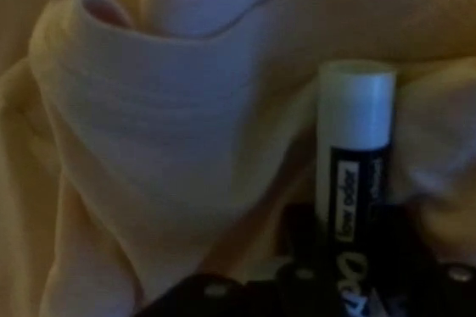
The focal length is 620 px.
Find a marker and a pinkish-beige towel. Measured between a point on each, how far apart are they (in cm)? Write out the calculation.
Marker: at (356, 82), depth ≈ 14.2 cm
Pinkish-beige towel: at (108, 48), depth ≈ 14.6 cm
Difference in the image plane ≈ 5.8 cm
Depth difference = 14.6 - 14.2 = 0.4 cm
Distance = √(difference in the image plane² + depth difference²) = √(5.8² + 0.4²) = 5.8 cm
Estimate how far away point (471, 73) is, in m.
0.140
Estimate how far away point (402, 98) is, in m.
0.148
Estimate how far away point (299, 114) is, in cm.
15.7
